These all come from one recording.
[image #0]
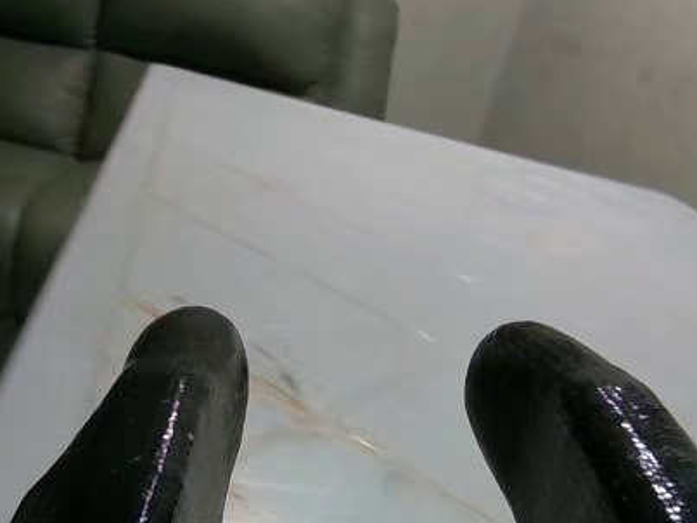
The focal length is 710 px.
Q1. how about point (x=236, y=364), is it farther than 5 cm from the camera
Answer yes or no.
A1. Yes.

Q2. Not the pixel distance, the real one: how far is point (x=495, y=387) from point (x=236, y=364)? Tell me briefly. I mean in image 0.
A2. ~3.5 cm

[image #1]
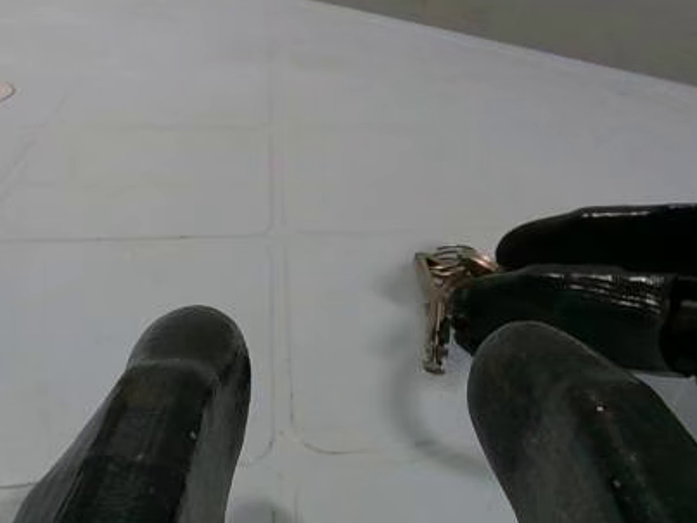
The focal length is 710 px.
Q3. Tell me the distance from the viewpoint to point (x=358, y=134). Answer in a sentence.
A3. That's 35.2 cm.

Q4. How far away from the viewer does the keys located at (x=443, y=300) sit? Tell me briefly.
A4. Looks like 21.2 cm.

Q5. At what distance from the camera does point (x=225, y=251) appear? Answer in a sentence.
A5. That's 23.8 cm.

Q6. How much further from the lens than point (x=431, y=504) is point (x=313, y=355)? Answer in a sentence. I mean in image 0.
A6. Point (x=313, y=355) is 7.5 cm farther back.

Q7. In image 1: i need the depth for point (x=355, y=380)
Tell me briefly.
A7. Around 18.6 cm.

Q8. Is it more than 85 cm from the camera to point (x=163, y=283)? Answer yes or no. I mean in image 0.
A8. No.

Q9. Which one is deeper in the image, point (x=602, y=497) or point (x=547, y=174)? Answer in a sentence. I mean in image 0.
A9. Point (x=547, y=174) is the more distant one.

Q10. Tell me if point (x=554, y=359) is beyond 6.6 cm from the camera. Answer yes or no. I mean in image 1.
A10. Yes.

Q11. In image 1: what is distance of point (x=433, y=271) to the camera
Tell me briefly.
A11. Estimated at 22.6 cm.

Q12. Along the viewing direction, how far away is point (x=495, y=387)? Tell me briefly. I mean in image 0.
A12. Maybe 9.6 cm.

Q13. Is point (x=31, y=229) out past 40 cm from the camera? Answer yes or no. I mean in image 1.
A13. No.

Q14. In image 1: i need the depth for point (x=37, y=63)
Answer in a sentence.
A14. It's roughly 41.0 cm from the lens.

